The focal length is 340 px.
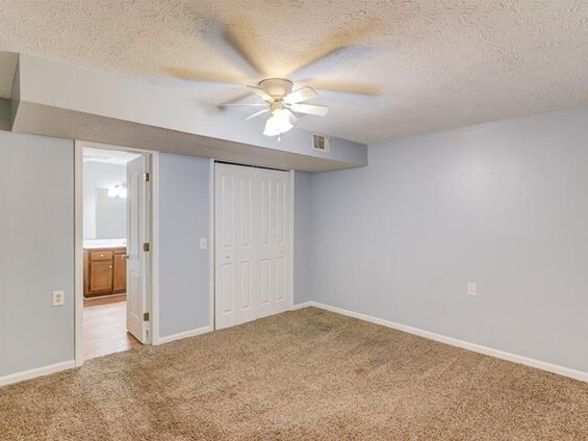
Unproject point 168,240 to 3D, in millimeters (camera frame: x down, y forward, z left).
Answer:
(212, 3533, 1311)

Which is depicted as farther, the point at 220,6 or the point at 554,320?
the point at 554,320

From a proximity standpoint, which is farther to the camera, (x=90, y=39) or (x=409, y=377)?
(x=409, y=377)

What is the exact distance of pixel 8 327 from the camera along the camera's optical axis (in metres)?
2.63

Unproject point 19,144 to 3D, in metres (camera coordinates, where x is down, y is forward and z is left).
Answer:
(-0.60, 2.66, 2.16)

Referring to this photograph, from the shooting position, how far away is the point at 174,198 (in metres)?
3.58

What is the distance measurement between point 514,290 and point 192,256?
3198 mm

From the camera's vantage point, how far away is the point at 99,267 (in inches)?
215

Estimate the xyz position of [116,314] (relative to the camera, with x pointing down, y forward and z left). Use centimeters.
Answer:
(127, 456, 239)

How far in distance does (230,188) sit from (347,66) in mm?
2344

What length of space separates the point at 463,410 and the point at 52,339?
3.22 m

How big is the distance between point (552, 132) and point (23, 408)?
14.9ft

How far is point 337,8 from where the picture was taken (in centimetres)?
151

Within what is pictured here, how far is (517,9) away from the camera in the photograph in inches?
59.4

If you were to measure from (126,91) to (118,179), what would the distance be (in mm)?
4624

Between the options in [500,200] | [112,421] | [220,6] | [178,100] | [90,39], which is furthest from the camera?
[500,200]

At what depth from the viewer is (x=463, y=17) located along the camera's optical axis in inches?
61.8

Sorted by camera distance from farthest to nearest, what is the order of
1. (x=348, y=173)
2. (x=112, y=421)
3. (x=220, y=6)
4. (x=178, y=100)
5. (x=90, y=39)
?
1. (x=348, y=173)
2. (x=178, y=100)
3. (x=112, y=421)
4. (x=90, y=39)
5. (x=220, y=6)

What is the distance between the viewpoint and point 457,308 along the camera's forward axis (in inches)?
137

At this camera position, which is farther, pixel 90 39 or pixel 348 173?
pixel 348 173

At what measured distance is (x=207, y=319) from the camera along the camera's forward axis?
3.84 metres

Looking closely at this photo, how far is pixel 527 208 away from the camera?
3017 millimetres

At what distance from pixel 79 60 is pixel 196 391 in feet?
7.70
